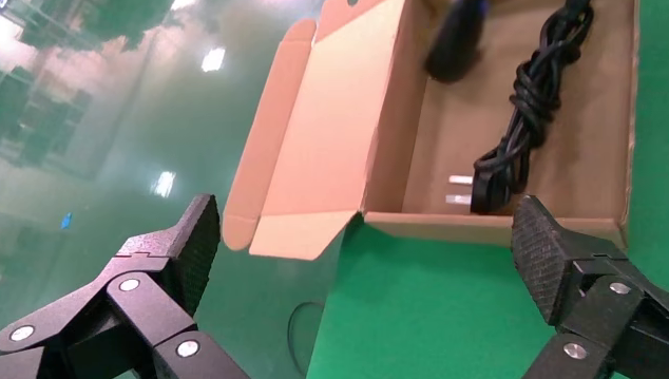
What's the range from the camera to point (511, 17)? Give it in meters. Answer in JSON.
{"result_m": 0.407}

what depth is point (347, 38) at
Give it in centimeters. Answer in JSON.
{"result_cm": 49.2}

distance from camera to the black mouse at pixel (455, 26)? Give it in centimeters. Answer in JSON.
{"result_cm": 39.4}

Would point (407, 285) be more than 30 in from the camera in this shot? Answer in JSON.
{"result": false}

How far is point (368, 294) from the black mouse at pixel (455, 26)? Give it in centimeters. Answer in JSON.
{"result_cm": 24.2}

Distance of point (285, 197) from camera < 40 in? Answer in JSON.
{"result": true}

